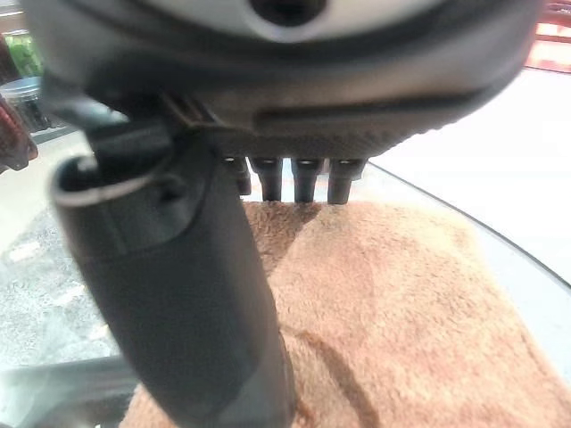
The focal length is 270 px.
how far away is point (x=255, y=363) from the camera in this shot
It's roughly 6.5 centimetres from the lens.

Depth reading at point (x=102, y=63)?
It's about 4.6 centimetres away.

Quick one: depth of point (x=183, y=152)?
5.2 centimetres from the camera.

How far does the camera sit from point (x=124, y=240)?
4.8 centimetres from the camera.

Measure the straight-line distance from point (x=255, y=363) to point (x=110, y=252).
Approximately 4.1 centimetres.

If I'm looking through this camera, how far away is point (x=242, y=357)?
I'd say 6.2 centimetres.

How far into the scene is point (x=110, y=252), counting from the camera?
4.8 centimetres.

